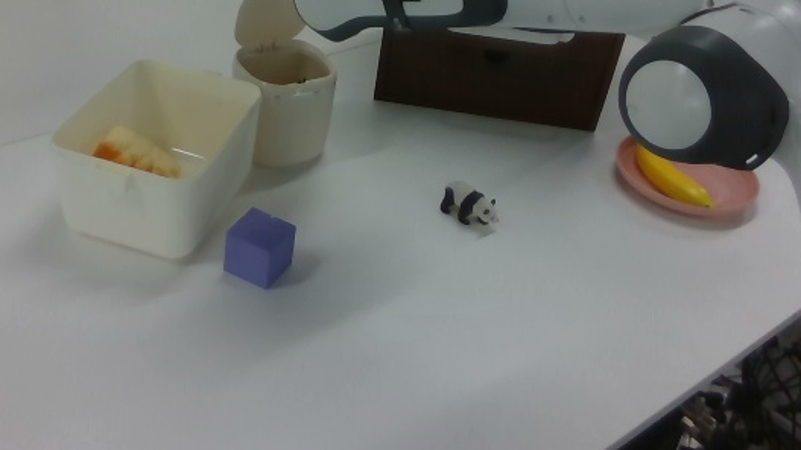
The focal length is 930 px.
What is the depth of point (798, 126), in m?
0.654
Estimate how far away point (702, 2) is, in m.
0.717
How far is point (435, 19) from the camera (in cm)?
84.8
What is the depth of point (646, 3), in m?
0.729
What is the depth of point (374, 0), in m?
0.885
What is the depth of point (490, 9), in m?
0.810
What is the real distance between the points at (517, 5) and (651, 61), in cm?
15.9
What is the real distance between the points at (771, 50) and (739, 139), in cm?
7.2
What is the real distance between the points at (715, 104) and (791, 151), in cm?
7.3
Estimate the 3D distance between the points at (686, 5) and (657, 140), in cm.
11.6
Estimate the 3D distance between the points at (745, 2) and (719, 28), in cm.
6.0
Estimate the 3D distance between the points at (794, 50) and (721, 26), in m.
0.056
